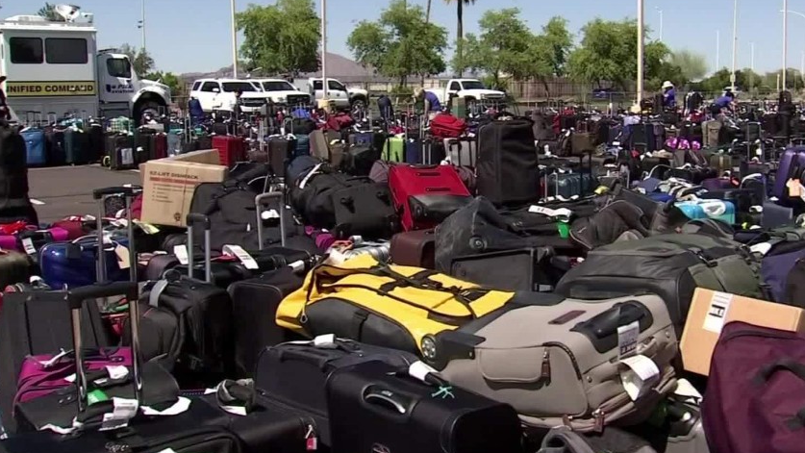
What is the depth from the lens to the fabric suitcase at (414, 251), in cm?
573.8
